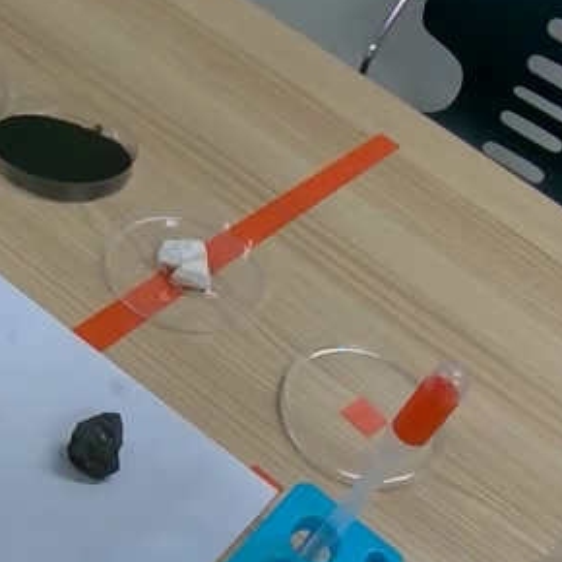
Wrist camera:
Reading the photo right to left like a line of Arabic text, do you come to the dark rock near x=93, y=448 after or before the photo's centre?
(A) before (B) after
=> (B)
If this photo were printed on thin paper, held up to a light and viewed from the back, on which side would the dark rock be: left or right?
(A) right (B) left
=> (A)
